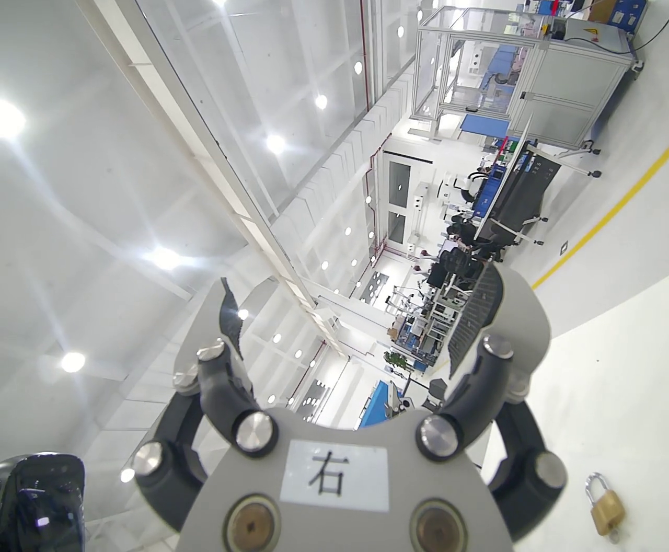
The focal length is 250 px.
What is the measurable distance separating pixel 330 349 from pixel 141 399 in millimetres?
4772

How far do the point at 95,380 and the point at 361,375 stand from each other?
5.540 metres

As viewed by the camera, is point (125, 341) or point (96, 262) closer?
point (96, 262)

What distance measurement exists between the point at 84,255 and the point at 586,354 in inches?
149.17

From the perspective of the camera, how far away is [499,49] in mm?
2373

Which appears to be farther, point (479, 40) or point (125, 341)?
point (125, 341)

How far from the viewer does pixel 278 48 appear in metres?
3.346

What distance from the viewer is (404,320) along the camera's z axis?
6.391 m

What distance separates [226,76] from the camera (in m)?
2.998

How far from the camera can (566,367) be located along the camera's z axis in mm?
478

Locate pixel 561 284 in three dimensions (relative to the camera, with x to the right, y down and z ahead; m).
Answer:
(1.994, 0.175, 2.156)

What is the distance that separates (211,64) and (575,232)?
4.332 m

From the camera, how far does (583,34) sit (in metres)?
1.913

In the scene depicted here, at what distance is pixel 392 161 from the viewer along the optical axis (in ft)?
21.837

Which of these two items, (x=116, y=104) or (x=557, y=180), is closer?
(x=116, y=104)

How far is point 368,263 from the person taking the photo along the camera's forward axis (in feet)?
23.863

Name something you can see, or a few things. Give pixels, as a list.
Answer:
- padlock (607, 506)

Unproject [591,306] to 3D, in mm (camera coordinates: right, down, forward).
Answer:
(1732, 284, 1613)
